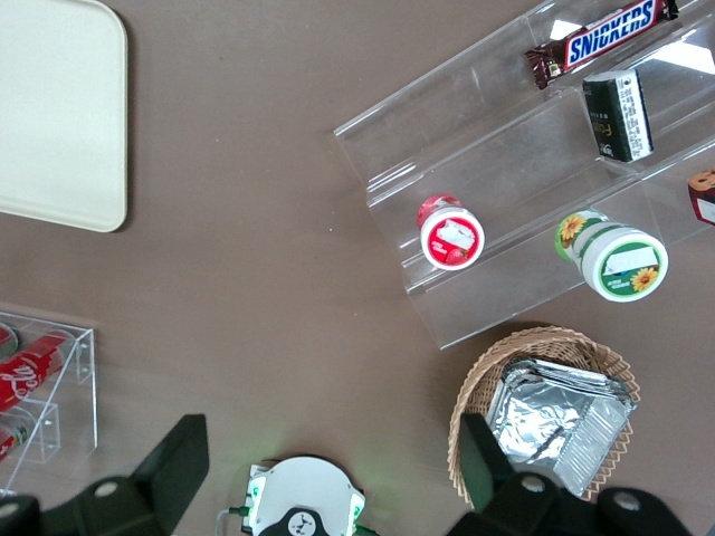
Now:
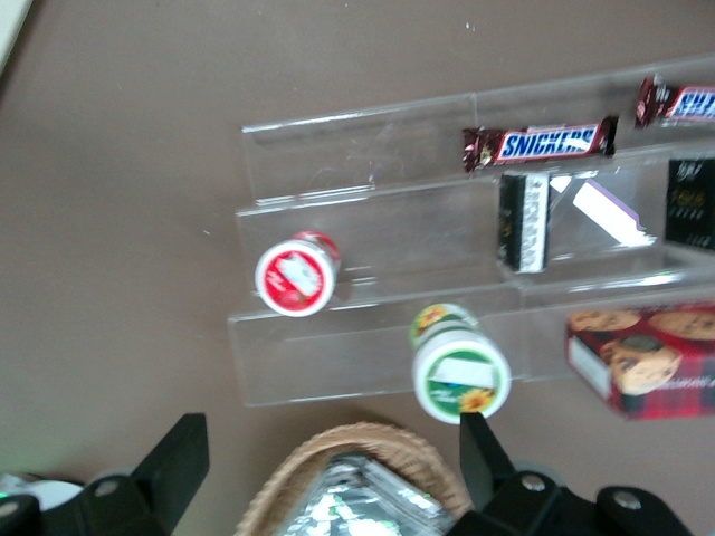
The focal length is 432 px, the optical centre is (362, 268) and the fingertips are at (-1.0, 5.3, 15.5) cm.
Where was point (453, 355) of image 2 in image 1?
[616, 251]
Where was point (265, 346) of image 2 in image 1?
[440, 299]
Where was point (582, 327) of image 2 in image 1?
[709, 186]
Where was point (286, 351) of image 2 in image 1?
[458, 297]
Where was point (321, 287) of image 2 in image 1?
[475, 238]
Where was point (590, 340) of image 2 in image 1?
out of view
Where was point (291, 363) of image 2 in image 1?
[465, 305]
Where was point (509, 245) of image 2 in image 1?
[615, 142]
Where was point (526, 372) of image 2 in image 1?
[664, 240]
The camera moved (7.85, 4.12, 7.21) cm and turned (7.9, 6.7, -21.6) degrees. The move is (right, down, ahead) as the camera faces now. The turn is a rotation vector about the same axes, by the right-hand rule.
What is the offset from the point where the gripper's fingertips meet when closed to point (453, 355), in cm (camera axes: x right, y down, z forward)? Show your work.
Match in image 1: (616, 251)
Lens distortion: small
Corrected for the turn = (616, 251) rotated by (-7.9, -6.7, 21.6) degrees = (535, 391)
Disparity in x = 535 − 453 = 82 px
Pixels from centre = 535 − 362 = 173 px
Depth = (focal length × move right − pixels from centre × move ahead) / disparity = (432 × 7.85 − 173 × 7.21) / 82 = (3391.2 − 1247.33) / 82 = 2143.87 / 82 = 26.1 cm
Right of the camera = (x − centre x) × depth / focal length = (453 − 362) × 26.1 / 432 = 5.5 cm
Down from the camera = (y − centre y) × depth / focal length = (355 − 268) × 26.1 / 432 = 5.3 cm
Offset = (right, down, depth) − fingertips = (5.5, 5.3, 26.1) − (-1.0, 5.3, 15.5) = (6.5, 0.0, 10.6) cm
Would closing now pinch that exact spot? no
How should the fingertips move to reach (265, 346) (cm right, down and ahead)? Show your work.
Match in image 1: (440, 299)
Lens distortion: small
Corrected for the turn = (440, 299) rotated by (-7.9, -6.7, 21.6) degrees = (363, 375)
Disparity in x = 363 − 265 = 98 px
Pixels from centre = 363 − 362 = 1 px
Depth = (focal length × move right − pixels from centre × move ahead) / disparity = (432 × 7.85 − 1 × 7.21) / 98 = (3391.2 − 7.21) / 98 = 3383.99 / 98 = 34.5 cm
Right of the camera = (x − centre x) × depth / focal length = (265 − 362) × 34.5 / 432 = -7.7 cm
Down from the camera = (y − centre y) × depth / focal length = (346 − 268) × 34.5 / 432 = 6.2 cm
Offset = (right, down, depth) − fingertips = (-7.7, 6.2, 34.5) − (-1.0, 5.3, 15.5) = (-6.7, 0.9, 19.0) cm
Would closing now pinch that exact spot? no
